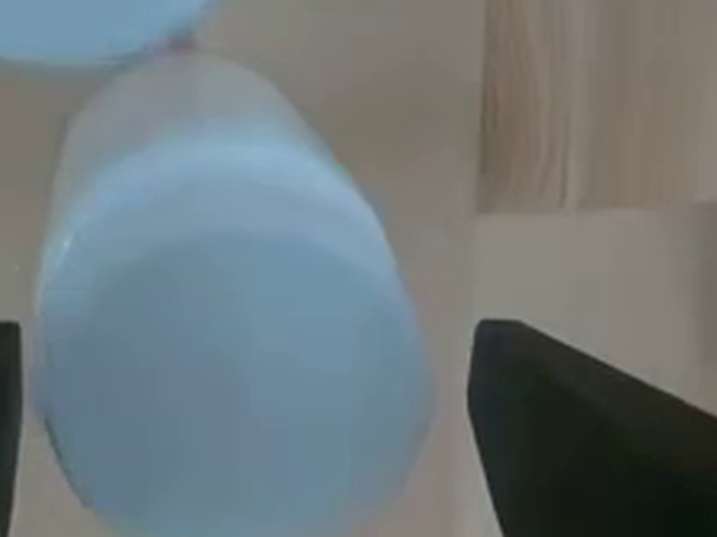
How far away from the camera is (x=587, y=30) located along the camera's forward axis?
16.5 cm

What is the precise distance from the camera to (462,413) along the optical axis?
0.607ft

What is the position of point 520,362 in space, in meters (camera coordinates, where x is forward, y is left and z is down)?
(0.100, -0.014, 0.008)

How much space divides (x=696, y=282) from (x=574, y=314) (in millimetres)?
20

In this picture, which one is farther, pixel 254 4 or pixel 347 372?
pixel 254 4

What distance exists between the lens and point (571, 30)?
6.47 inches

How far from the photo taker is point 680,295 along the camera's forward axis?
18.5cm

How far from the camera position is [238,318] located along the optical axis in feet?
0.303

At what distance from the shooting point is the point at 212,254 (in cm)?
9.0

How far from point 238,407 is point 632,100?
10.0 cm

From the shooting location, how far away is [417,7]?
15.8 cm

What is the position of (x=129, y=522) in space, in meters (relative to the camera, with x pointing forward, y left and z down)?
(0.098, 0.022, 0.024)

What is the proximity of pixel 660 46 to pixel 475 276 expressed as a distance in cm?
4.5

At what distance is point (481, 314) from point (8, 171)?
0.262ft

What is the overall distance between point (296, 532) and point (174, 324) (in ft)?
0.081

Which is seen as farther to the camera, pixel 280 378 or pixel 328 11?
pixel 328 11

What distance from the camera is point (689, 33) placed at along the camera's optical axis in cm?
16.9

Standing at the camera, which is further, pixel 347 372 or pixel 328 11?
pixel 328 11

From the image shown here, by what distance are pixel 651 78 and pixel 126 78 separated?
0.081m

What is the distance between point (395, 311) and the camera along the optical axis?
0.316ft

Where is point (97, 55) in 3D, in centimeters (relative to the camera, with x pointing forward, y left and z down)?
(8.2, 2.1, -1.7)
